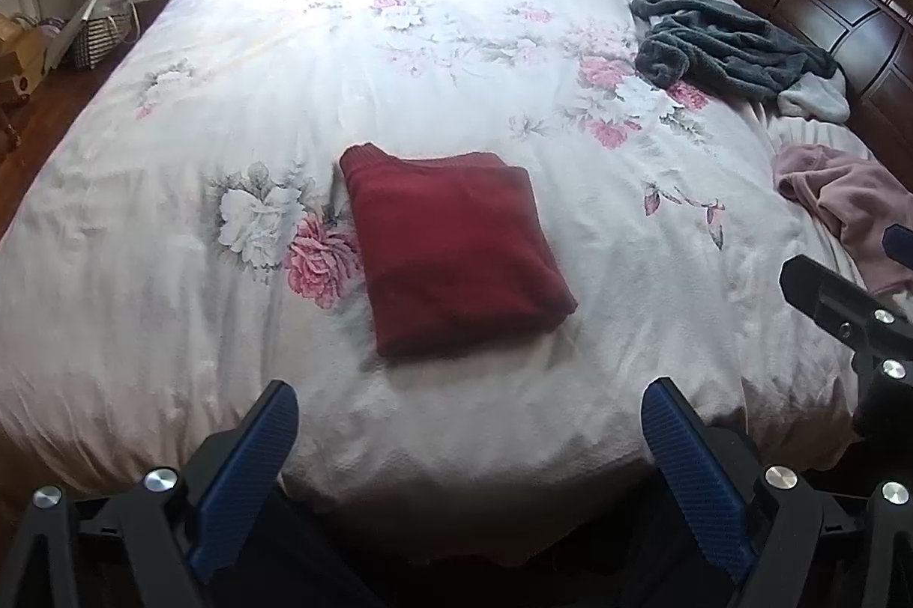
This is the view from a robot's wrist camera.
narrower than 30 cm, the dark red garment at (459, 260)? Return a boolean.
true

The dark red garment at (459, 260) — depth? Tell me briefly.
53.6 cm.

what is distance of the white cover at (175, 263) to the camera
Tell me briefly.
Roughly 50.5 cm from the viewpoint.

